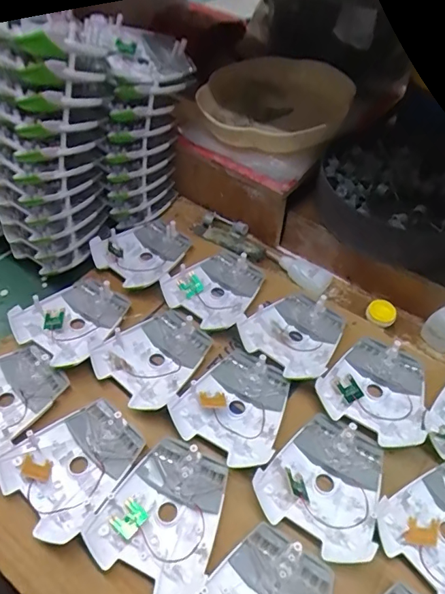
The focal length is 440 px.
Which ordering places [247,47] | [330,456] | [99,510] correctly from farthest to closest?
[247,47] → [330,456] → [99,510]

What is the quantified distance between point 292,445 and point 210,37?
63.6 cm

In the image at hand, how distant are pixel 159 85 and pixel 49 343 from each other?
309 millimetres

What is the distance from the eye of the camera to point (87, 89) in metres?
0.465

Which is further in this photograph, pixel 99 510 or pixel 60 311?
pixel 60 311

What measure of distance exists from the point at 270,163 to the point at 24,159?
10.80 inches

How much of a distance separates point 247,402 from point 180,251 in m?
0.214

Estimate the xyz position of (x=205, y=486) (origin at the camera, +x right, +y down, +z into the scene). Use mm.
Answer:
(-14, 162, 376)

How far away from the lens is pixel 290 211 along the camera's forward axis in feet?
1.799

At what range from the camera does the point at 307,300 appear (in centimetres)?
51.0

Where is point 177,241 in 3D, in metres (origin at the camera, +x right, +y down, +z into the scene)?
(-0.058, -0.071, 0.559)

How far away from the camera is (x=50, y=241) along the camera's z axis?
49.5cm

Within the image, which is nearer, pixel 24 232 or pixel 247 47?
pixel 24 232

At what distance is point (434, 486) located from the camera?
377mm

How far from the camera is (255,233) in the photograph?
23.24 inches

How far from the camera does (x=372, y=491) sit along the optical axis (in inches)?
14.73

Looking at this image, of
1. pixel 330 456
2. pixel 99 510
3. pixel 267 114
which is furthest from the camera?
pixel 267 114

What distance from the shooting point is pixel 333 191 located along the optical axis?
51.7cm

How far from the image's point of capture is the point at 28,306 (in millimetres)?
466

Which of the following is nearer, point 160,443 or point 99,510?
point 99,510

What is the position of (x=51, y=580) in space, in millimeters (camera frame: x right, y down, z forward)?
(-131, 218, 337)

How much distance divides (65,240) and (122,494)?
0.286m

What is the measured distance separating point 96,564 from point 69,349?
0.198 metres
